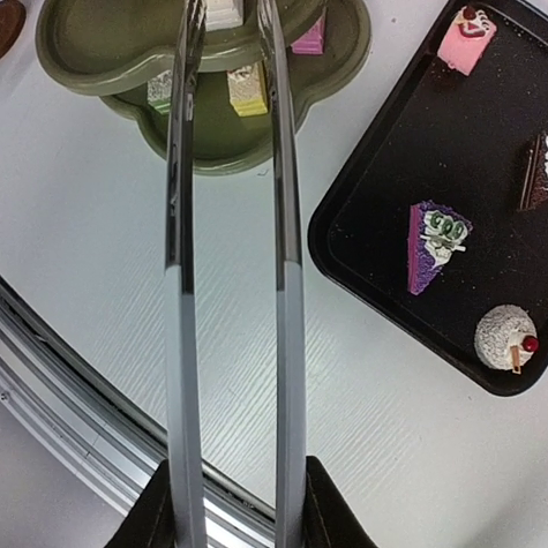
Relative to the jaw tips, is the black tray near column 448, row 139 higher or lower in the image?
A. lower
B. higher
B. higher

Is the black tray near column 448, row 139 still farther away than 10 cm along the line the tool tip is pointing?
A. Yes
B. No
A. Yes

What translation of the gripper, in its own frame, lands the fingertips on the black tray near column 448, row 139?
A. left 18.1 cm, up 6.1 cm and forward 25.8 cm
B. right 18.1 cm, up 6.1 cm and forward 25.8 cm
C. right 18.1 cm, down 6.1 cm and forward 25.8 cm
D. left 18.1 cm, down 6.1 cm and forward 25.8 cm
B. right 18.1 cm, up 6.1 cm and forward 25.8 cm

